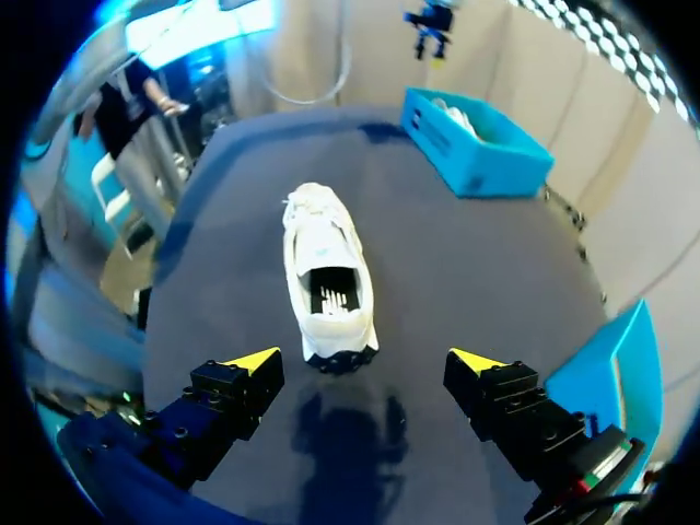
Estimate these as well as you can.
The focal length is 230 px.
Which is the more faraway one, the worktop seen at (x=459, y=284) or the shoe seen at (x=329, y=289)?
The worktop is deeper.

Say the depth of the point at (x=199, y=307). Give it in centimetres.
Somewhere near 28.9 centimetres.

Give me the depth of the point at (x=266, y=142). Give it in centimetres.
About 54.6 centimetres.

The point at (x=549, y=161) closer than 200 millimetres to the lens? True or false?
False

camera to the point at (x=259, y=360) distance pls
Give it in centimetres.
The camera is 9.6 centimetres from the point at (x=259, y=360).

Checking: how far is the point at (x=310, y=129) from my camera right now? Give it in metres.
It's 0.591 metres away.

